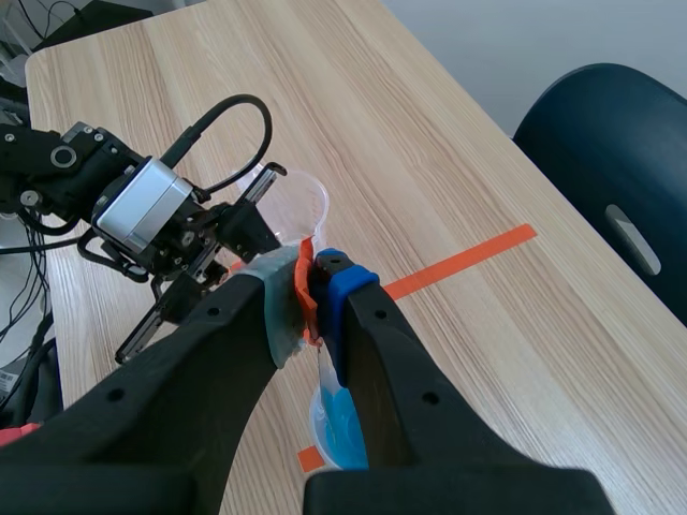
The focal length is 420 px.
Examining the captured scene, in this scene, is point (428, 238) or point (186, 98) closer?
point (428, 238)

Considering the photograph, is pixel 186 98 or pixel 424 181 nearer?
pixel 424 181

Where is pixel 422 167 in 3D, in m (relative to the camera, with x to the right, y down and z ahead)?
(0.092, -0.112, 0.539)

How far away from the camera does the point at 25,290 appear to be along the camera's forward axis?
1.182 m

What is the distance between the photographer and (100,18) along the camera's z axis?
1.242 meters

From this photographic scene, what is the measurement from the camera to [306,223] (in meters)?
0.505

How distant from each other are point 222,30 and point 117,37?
0.183m

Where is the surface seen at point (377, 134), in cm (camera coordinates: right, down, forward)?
(3.7, -16.4, 57.2)

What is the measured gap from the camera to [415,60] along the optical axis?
0.641m

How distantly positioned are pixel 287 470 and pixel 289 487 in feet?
0.047

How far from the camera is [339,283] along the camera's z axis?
0.102m

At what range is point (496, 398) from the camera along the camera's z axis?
0.401 meters

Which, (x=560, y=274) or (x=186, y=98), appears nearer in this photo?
(x=560, y=274)

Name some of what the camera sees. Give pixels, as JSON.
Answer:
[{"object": "blue solution", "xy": [341, 428]}, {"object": "clear shallow dish", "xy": [290, 202]}]

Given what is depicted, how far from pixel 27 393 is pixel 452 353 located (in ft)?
2.116

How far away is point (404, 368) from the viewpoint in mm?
73

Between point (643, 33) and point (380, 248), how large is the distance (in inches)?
25.65

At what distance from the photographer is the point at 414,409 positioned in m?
0.064
